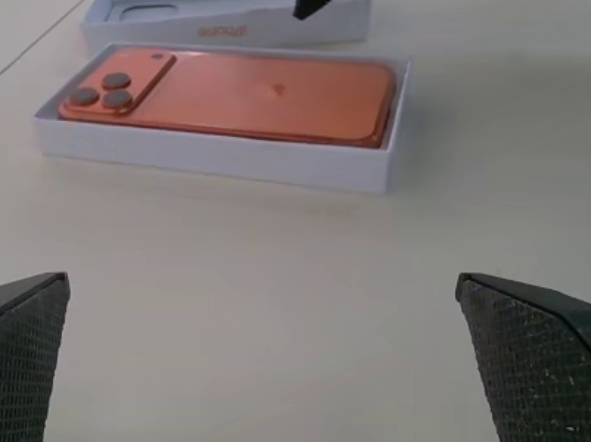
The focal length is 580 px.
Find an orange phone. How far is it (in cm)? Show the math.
Pixel: (299, 99)
Edge pixels: (79, 83), (389, 106)
Span in the image = √((389 − 79)² + (106 − 83)²) = 311 px
Physical span ≈ 15.7 cm
Distance = focal length × physical span / span in the image = 580 × 15.7 / 311 = 29.3 cm
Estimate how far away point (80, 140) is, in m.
0.286
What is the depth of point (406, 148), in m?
0.269
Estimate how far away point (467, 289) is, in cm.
10.2
